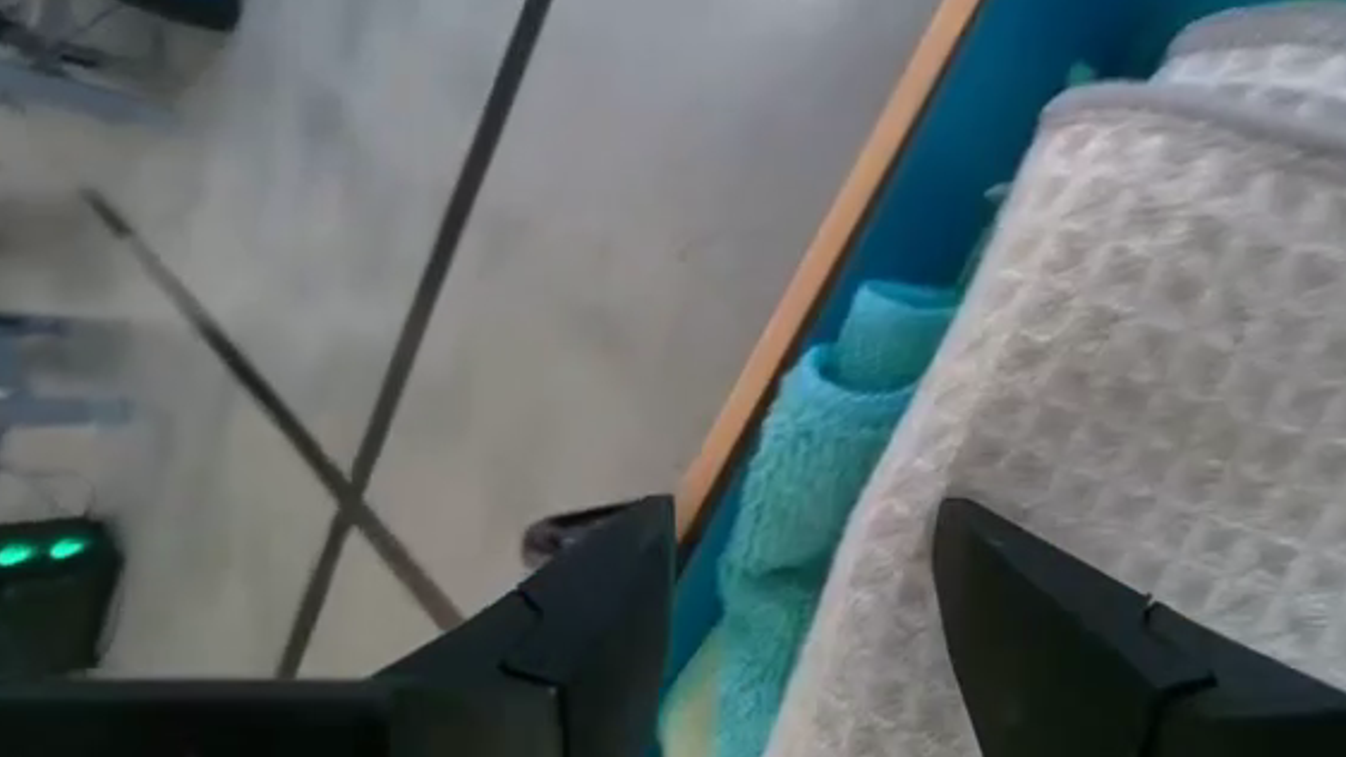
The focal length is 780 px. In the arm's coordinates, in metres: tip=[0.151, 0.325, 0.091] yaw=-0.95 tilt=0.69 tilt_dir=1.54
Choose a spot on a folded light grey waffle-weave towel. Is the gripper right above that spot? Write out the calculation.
Folded light grey waffle-weave towel: pixel (1215, 415)
Going straight down, the gripper lands at: (853, 524)
Offset right in the picture ≈ 0.047 m
Offset up in the picture ≈ 0.016 m
Picture right, in the arm's axes = (cos(yaw), sin(yaw)) = (cos(-0.95), sin(-0.95)) = (0.582, -0.813)
Picture up, in the arm's axes = (-sin(yaw), cos(yaw)) = (0.813, 0.582)
Move = offset right × picture right + offset up × picture up = 0.047 × (0.582, -0.813) + 0.016 × (0.813, 0.582) = (0.040, -0.029) m
Goal = tip + move = (0.151, 0.325) + (0.040, -0.029) = (0.191, 0.296) m
Length of the move = √(0.040² + (-0.029)²) = 0.049 m
Lined up (within 0.02 m)? 0.049 ≥ 0.02, so no
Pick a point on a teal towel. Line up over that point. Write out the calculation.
Teal towel: pixel (793, 477)
Going straight down, the gripper lands at: (853, 524)
Offset right in the picture ≈ -0.023 m
Offset up in the picture ≈ 0.006 m
Picture right, in the arm's axes = (cos(yaw), sin(yaw)) = (cos(-0.95), sin(-0.95)) = (0.582, -0.813)
Picture up, in the arm's axes = (-sin(yaw), cos(yaw)) = (0.813, 0.582)
Move = offset right × picture right + offset up × picture up = -0.023 × (0.582, -0.813) + 0.006 × (0.813, 0.582) = (-0.009, 0.022) m
Goal = tip + move = (0.151, 0.325) + (-0.009, 0.022) = (0.142, 0.347) m
Length of the move = √((-0.009)² + 0.022²) = 0.024 m
Lined up to begin with (within 0.02 m)? 0.024 ≥ 0.02, so no
